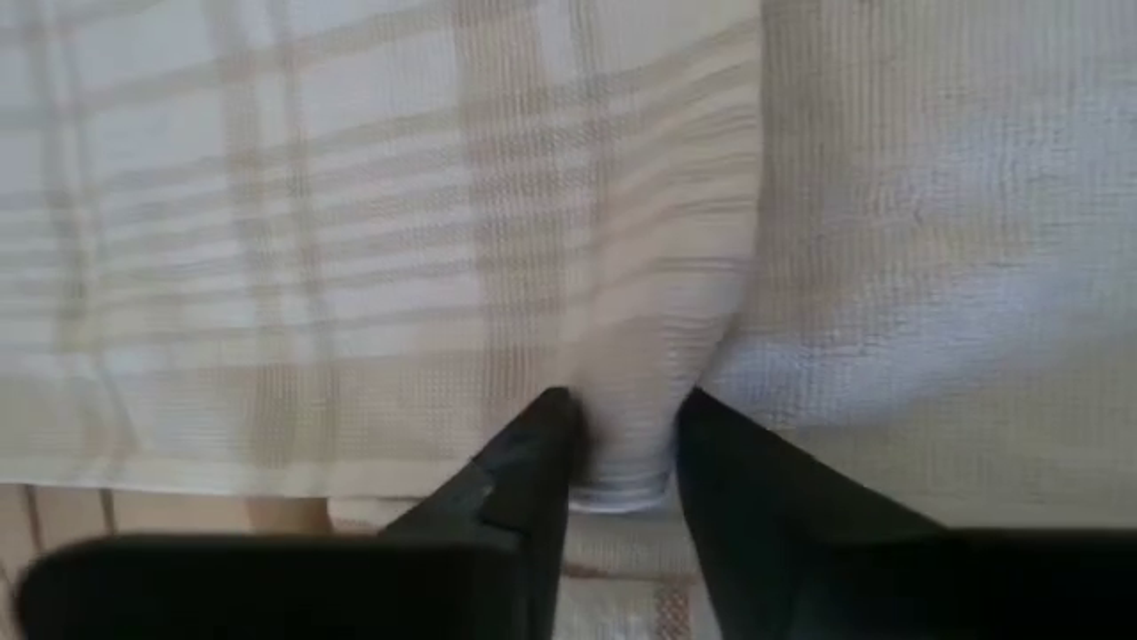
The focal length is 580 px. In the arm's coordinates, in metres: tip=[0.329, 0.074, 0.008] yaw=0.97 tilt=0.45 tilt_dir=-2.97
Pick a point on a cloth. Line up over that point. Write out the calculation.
Cloth: pixel (388, 212)
Spot straight below the gripper: (623, 420)
Offset right in the image ≈ -0.050 m
Offset up in the image ≈ 0.041 m
Image right, in the arm's axes = (cos(yaw), sin(yaw)) = (cos(0.97), sin(0.97)) = (0.565, 0.825)
Image up, in the arm's axes = (-sin(yaw), cos(yaw)) = (-0.825, 0.565)
Move = offset right * image right + offset up * image up = -0.050 * (0.565, 0.825) + 0.041 * (-0.825, 0.565) = (-0.062, -0.018) m
New position = tip + move = (0.329, 0.074) + (-0.062, -0.018) = (0.267, 0.056) m
Distance to move = sqrt((-0.062)^2 + (-0.018)^2) = 0.065 m
Lined up before the move (within 0.02 m)? 0.065 >= 0.02, so no
